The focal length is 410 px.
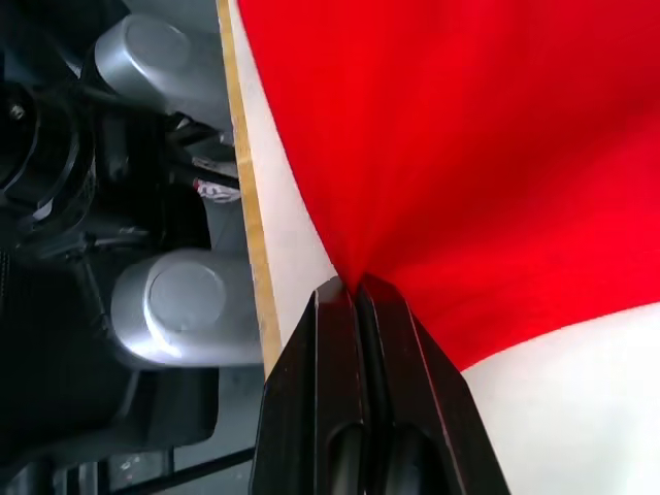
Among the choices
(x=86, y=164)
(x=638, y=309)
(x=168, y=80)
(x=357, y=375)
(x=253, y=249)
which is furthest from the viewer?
(x=168, y=80)

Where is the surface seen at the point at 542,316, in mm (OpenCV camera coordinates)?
(52, 18, 99)

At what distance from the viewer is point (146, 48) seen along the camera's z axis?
1.093 feet

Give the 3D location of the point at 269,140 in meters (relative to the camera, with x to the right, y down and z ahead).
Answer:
(-0.022, -0.037, 0.145)

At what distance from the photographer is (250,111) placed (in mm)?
150

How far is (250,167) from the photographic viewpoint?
14.2 centimetres

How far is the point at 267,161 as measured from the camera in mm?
142

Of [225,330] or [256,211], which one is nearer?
[256,211]

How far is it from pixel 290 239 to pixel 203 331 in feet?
0.600

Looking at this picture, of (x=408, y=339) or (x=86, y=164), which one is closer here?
(x=408, y=339)

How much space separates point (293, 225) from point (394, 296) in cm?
6.1

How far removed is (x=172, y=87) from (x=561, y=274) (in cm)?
34.3

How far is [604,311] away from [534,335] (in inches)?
0.68

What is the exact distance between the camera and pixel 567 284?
0.100m

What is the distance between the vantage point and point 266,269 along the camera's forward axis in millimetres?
128

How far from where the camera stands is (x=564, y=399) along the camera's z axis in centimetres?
9.6

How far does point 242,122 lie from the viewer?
0.150m

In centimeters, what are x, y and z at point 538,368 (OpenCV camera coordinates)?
(5.0, 3.0, 9.8)

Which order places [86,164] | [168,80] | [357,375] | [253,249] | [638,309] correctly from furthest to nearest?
1. [168,80]
2. [86,164]
3. [253,249]
4. [638,309]
5. [357,375]

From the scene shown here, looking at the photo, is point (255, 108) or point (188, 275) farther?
point (188, 275)

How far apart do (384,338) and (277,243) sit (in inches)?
2.77

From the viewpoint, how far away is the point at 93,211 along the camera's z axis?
24.6 cm
